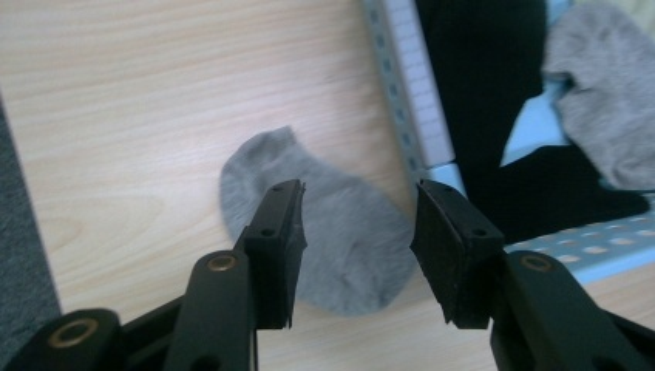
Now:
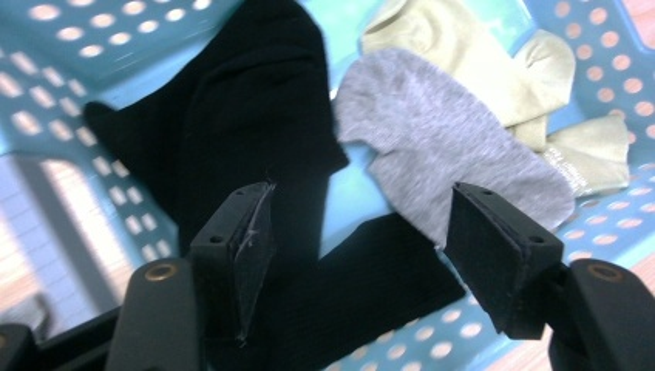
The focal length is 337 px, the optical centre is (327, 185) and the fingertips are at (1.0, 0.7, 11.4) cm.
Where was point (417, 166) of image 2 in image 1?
[605, 108]
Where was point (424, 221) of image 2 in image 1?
[598, 156]
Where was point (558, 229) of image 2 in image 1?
out of view
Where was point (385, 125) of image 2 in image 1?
[592, 64]
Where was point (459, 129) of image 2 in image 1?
[651, 84]
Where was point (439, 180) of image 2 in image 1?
[621, 124]
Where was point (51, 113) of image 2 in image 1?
out of view
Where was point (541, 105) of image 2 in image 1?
out of view
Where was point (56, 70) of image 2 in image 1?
out of view
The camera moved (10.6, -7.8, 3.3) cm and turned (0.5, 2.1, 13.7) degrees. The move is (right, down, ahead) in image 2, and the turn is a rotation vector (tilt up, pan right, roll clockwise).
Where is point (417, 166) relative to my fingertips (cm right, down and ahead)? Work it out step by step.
In image 1: (605, 108)
Lens distortion: small
Without the rotation = (605, 108) rotated by (-0.5, -2.1, -13.7) degrees = (560, 53)
Parallax in x = 560 - 417 = 143 px
Pixels from centre = 560 - 327 = 233 px
Depth = (focal length * move right - pixels from centre * move ahead) / parallax = (337 * 10.6 - 233 * 3.3) / 143 = (3572.2 - 768.9) / 143 = 2803.3 / 143 = 19.6 cm
Right of the camera = (x - centre x) * depth / focal length = (417 - 327) * 19.6 / 337 = 5.2 cm
Down from the camera = (y - centre y) * depth / focal length = (166 - 185) * 19.6 / 337 = -1.1 cm
From the fingertips = (right, down, depth) - fingertips = (5.2, -1.1, 19.6) - (1.0, 0.7, 11.4) = (4.2, -1.8, 8.2) cm
Would closing now pinch that exact spot? no
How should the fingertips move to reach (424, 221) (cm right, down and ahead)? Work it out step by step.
In image 1: (598, 156)
Lens distortion: small
Without the rotation = (598, 156) rotated by (-0.5, -2.1, -13.7) degrees = (564, 100)
Parallax in x = 564 - 424 = 140 px
Pixels from centre = 564 - 327 = 237 px
Depth = (focal length * move right - pixels from centre * move ahead) / parallax = (337 * 10.6 - 237 * 3.3) / 140 = (3572.2 - 782.1) / 140 = 2790.1 / 140 = 19.9 cm
Right of the camera = (x - centre x) * depth / focal length = (424 - 327) * 19.9 / 337 = 5.7 cm
Down from the camera = (y - centre y) * depth / focal length = (221 - 185) * 19.9 / 337 = 2.1 cm
From the fingertips = (right, down, depth) - fingertips = (5.7, 2.1, 19.9) - (1.0, 0.7, 11.4) = (4.7, 1.4, 8.5) cm
Would closing now pinch that exact spot? no
